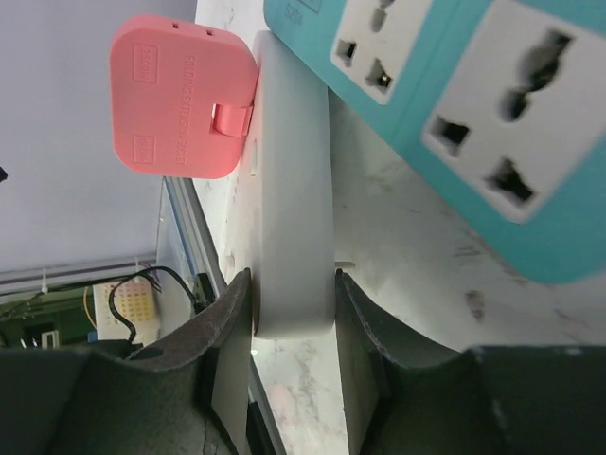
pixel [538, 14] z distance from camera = 0.067 meters.
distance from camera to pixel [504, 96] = 0.074 meters.
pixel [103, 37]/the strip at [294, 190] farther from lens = Pixel [103, 37].
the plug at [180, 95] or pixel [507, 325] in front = Pixel [507, 325].
